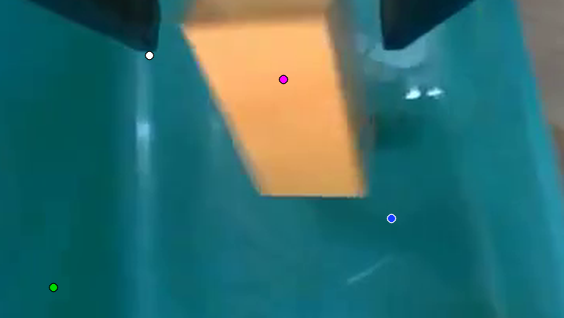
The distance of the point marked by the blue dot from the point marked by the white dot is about eleven centimetres.
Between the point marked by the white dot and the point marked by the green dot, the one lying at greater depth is the point marked by the white dot.
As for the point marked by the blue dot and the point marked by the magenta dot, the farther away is the point marked by the blue dot.
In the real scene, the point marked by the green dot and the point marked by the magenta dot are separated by ten centimetres, point to point.
